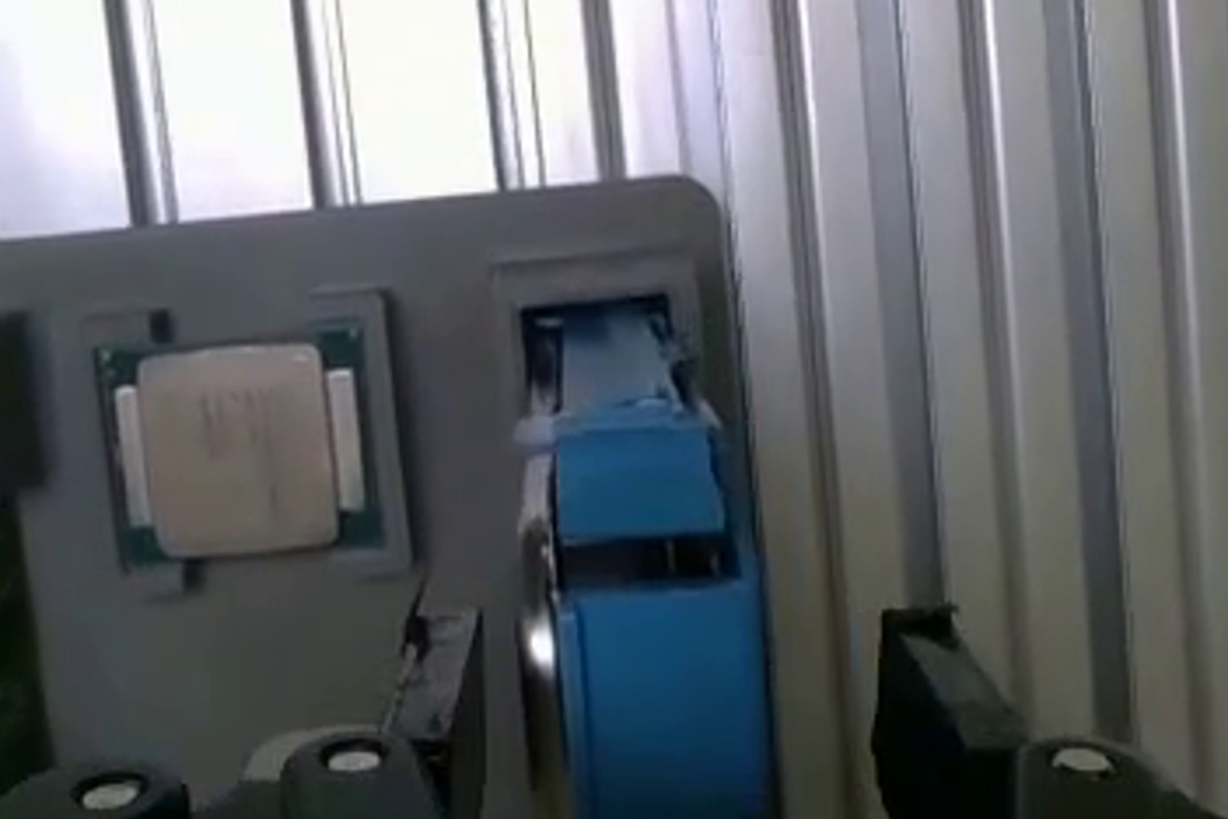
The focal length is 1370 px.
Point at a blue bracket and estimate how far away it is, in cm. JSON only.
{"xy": [662, 628], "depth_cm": 13.9}
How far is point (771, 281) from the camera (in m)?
0.297
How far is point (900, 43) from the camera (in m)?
0.295
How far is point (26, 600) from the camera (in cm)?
28.9
